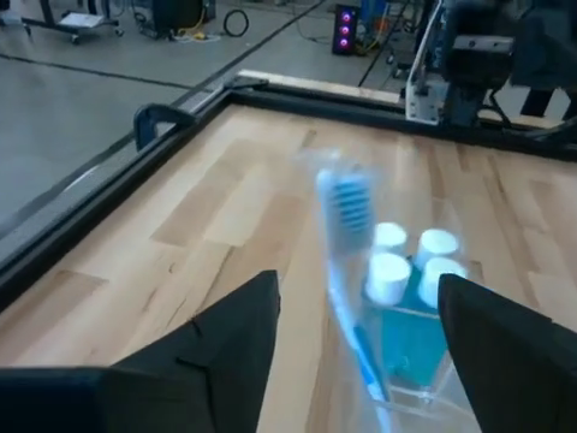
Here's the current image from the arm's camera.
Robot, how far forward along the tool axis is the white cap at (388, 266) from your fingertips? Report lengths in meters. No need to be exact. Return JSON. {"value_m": 0.10}
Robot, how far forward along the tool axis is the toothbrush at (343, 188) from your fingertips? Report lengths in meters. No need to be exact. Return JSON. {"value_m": 0.02}
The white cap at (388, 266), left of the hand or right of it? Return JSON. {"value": "right"}
